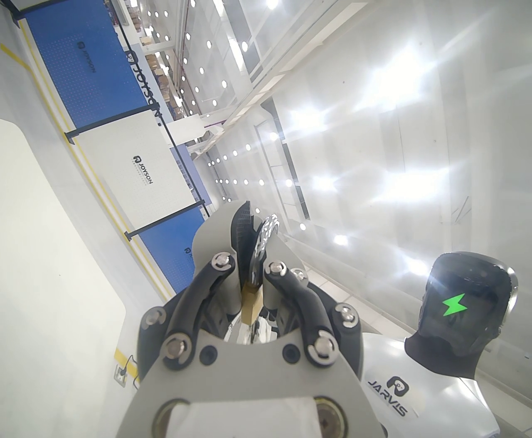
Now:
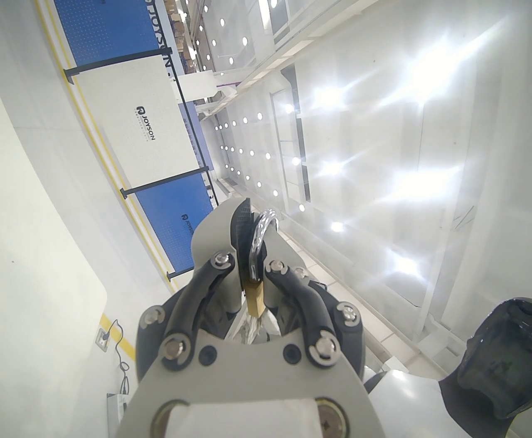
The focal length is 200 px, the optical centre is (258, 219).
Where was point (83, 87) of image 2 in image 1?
[83, 145]
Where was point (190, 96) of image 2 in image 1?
[181, 139]
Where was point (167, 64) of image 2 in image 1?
[156, 115]
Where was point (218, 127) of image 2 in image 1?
[211, 163]
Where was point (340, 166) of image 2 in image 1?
[332, 181]
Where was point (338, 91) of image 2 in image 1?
[316, 114]
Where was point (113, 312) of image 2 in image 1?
[127, 348]
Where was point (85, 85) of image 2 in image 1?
[84, 143]
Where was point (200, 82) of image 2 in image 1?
[188, 126]
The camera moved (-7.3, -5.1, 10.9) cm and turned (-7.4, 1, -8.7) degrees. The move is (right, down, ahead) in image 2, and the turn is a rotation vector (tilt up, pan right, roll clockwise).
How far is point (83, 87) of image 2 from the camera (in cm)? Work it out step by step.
Match in image 1: (83, 145)
Lens distortion: too large to triangulate
Depth by eye ≈ 207.7 cm
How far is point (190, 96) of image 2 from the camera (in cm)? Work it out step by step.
Match in image 1: (181, 139)
Lens distortion: small
Corrected for the turn = (181, 139) rotated by (7.4, -1, 8.7) degrees = (188, 94)
Parallax in x = 188 − 190 = -2 px, too small to triangulate
Depth by eye ≈ 678.5 cm
